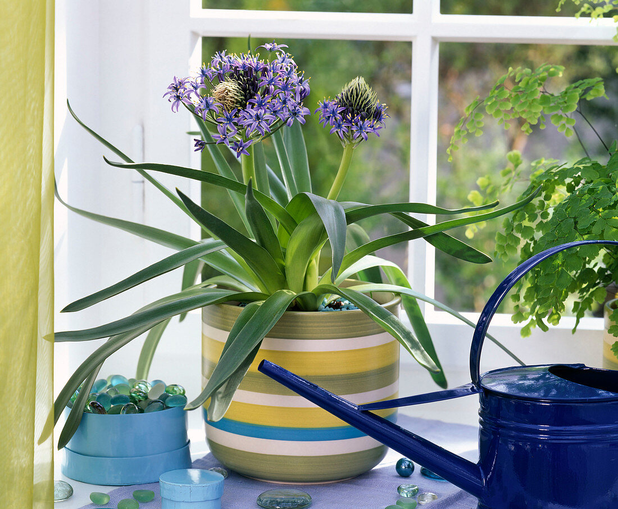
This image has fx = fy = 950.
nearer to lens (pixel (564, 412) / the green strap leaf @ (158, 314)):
Pixel (564, 412)
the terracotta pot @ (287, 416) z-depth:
96.1 cm
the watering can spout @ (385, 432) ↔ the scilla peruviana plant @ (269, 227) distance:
24.3 cm
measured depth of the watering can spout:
83.0 cm
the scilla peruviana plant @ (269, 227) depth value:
95.1 cm
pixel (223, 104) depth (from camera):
94.9 cm
